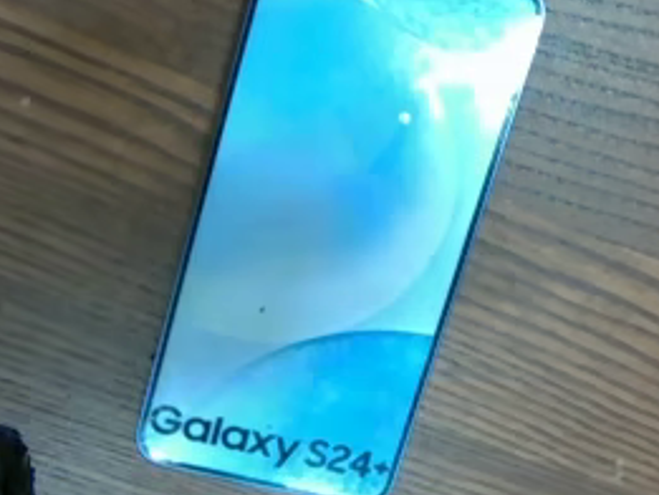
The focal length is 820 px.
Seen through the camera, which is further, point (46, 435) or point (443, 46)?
point (46, 435)

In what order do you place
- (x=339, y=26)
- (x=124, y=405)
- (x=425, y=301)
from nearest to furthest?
1. (x=339, y=26)
2. (x=425, y=301)
3. (x=124, y=405)

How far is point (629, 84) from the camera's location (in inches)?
8.83

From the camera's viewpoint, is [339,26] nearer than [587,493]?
Yes

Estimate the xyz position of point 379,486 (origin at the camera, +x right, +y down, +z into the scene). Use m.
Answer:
(0.016, 0.070, 0.249)

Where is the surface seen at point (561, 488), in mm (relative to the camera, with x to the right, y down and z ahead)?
(74, 77, 260)

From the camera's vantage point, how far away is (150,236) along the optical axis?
239 millimetres

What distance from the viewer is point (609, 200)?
23.4 centimetres

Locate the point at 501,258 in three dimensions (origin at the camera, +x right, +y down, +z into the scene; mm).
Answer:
(51, 3, 239)

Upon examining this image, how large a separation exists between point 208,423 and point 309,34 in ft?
0.372

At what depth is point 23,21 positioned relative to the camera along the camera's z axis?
0.222 meters

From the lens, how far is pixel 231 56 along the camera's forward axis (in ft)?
0.733

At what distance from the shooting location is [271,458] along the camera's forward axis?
24.7cm

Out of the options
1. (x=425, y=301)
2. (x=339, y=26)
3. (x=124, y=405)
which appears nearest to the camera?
(x=339, y=26)

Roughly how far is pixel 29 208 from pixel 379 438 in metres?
0.118

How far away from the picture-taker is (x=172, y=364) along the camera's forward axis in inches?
9.43

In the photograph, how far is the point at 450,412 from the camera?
0.253m

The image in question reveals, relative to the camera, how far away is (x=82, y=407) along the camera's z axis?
25.4cm

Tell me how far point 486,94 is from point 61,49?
11.3 cm

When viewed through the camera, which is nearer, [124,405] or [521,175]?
[521,175]

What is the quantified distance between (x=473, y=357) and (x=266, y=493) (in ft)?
0.248

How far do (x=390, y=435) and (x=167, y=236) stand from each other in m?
0.086

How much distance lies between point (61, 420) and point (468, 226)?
0.131 meters
